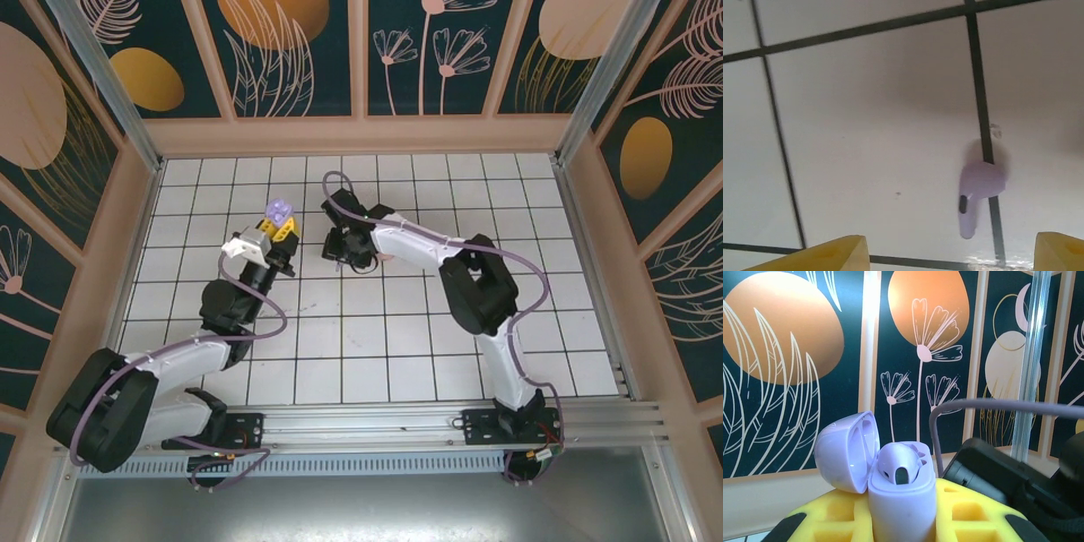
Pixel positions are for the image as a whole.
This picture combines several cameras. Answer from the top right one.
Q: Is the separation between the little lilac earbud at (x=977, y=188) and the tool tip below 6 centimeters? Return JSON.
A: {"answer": true}
